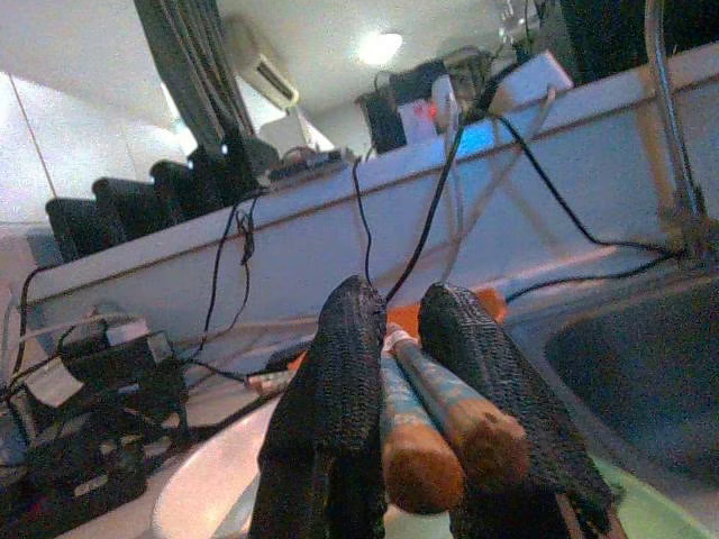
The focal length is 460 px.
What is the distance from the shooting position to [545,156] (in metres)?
0.532

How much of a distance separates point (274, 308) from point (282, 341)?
45 mm

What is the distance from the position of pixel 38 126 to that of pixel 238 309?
1.635ft

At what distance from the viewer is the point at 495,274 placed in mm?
564

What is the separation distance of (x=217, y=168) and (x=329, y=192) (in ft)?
0.616

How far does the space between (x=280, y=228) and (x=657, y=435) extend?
477mm

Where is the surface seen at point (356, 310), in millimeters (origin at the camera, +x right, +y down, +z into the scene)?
(-1, 7, 79)

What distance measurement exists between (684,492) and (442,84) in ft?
1.552

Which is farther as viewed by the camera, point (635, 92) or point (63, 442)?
point (635, 92)

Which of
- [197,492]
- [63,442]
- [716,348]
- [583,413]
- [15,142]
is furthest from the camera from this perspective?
[15,142]

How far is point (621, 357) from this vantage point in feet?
1.516

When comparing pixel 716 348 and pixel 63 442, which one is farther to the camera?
pixel 716 348

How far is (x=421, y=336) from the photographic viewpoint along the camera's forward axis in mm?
90

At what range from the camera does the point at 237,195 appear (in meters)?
0.622

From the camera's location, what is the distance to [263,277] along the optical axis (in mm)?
591

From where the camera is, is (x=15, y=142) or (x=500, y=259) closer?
(x=500, y=259)

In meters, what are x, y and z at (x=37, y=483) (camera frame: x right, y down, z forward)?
(-0.247, 0.160, 0.345)

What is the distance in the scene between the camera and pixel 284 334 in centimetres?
59.3

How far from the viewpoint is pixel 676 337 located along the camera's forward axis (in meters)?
0.459

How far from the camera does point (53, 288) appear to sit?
0.618 m

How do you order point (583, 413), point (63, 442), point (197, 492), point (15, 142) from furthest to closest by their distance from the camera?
1. point (15, 142)
2. point (63, 442)
3. point (583, 413)
4. point (197, 492)

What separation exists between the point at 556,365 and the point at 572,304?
4.04 inches

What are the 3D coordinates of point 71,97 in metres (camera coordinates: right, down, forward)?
(-0.546, -0.333, 0.846)
